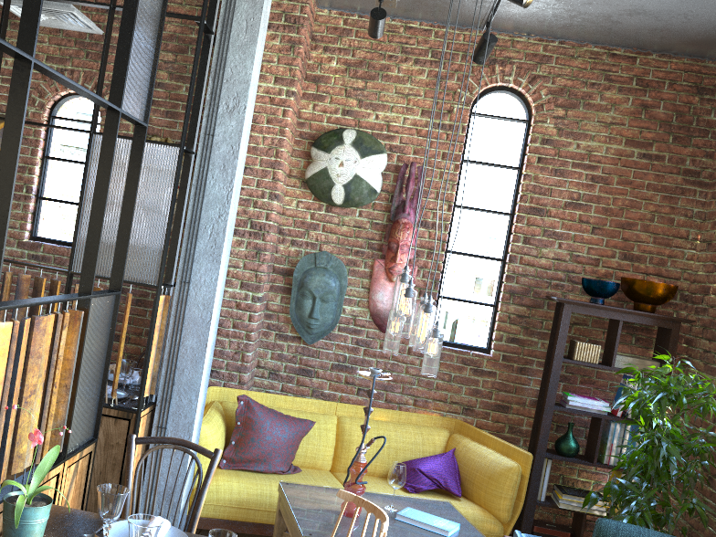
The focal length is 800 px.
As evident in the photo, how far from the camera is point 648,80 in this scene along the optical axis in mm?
5366

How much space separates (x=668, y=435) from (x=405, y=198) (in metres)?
2.19

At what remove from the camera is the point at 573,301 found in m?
5.01

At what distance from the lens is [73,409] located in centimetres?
278

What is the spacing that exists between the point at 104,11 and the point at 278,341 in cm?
257

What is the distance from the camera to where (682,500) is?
14.0 feet

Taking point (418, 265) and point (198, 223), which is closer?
point (198, 223)

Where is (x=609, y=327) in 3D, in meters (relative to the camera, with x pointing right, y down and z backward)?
(1.58, 0.37, -5.24)

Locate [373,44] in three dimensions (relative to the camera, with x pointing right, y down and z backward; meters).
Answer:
(0.10, -1.49, -5.40)

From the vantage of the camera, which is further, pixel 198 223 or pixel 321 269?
pixel 321 269

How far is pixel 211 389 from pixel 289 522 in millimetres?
1409

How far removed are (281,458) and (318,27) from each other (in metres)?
2.82

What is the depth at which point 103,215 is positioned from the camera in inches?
109

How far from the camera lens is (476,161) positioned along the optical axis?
5488 millimetres

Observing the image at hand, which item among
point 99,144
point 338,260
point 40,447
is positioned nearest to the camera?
point 40,447

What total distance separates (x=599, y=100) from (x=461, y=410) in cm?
221

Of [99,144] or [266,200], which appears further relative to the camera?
[266,200]

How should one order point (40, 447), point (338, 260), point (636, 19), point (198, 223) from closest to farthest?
point (40, 447) < point (198, 223) < point (636, 19) < point (338, 260)

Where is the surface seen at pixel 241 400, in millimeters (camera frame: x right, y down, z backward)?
(-678, 771, -4650)

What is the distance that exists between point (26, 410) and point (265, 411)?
7.70 feet

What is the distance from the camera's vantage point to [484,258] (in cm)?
553

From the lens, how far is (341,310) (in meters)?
5.37

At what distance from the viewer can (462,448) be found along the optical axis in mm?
5091
